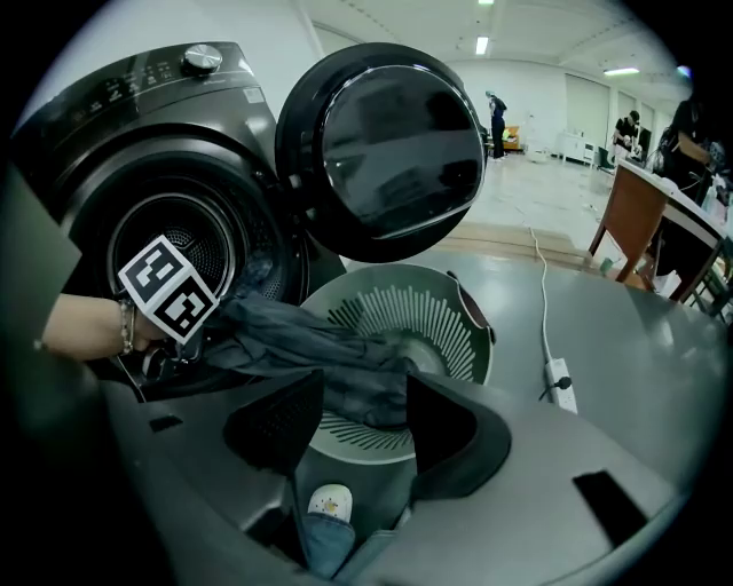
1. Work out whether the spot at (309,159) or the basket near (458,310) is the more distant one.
The basket near (458,310).
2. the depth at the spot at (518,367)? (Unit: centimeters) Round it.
35 centimeters.
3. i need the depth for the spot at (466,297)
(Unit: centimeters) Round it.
28 centimeters.
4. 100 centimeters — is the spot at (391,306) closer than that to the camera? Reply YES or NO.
YES.
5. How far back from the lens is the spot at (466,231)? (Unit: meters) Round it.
0.99 meters.
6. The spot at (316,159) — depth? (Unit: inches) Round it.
9 inches.
